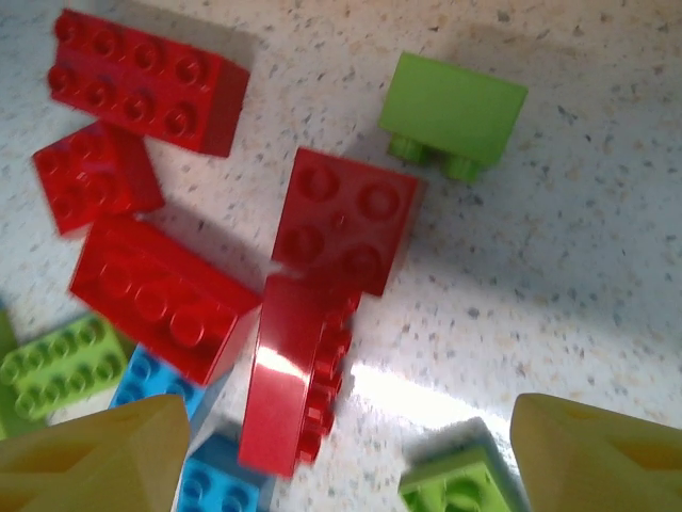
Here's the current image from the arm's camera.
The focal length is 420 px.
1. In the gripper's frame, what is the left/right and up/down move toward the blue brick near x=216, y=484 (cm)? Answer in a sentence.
The sideways and vertical offset from the gripper's axis to the blue brick near x=216, y=484 is 4.9 cm left and 7.1 cm down.
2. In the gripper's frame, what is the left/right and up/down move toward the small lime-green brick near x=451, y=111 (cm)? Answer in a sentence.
The sideways and vertical offset from the gripper's axis to the small lime-green brick near x=451, y=111 is 2.5 cm right and 6.0 cm up.
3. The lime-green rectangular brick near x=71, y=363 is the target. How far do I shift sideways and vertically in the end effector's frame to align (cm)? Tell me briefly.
Move the gripper 11.7 cm left and 4.5 cm down.
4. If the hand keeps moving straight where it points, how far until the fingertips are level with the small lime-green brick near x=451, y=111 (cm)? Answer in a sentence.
The gripper's remaining advance to be level with the small lime-green brick near x=451, y=111 is 3.8 cm.
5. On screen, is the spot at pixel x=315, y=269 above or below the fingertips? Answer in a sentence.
The spot at pixel x=315, y=269 appears above the fingertips in the 2D image.
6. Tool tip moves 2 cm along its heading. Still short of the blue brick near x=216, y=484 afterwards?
yes
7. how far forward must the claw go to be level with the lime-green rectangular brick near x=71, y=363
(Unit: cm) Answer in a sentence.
The forward distance from the fingertips along the gripper's pointing direction to the lime-green rectangular brick near x=71, y=363 is 6.9 cm.
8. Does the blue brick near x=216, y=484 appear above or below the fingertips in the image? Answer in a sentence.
The blue brick near x=216, y=484 appears below the fingertips in the image.
